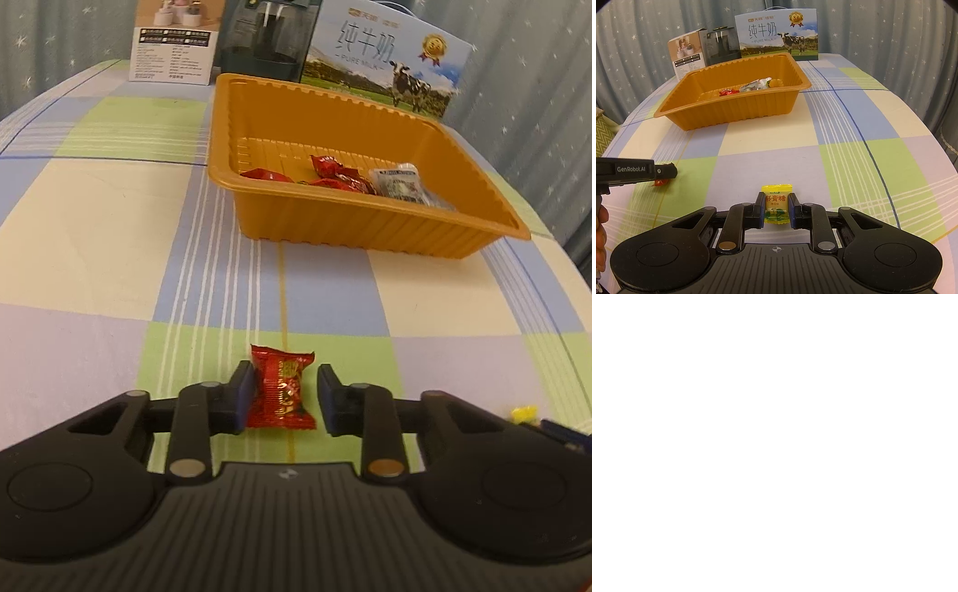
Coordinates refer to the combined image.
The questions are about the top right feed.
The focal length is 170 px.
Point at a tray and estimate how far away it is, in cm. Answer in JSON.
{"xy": [736, 113], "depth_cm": 27.5}
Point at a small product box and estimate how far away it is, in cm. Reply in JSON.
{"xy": [689, 54], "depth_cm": 47.9}
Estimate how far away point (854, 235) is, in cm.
6.0
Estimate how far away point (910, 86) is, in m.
0.737
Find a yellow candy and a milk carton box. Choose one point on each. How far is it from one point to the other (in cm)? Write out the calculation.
Yellow candy: at (776, 205), depth ≈ 13.3 cm
Milk carton box: at (777, 36), depth ≈ 46.7 cm
Gap in the image plane ≈ 44.7 cm
Depth gap = 46.7 - 13.3 = 33.4 cm
Total distance = √(gap in the image plane² + depth gap²) = √(44.7² + 33.4²) = 55.8 cm
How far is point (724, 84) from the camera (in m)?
0.393
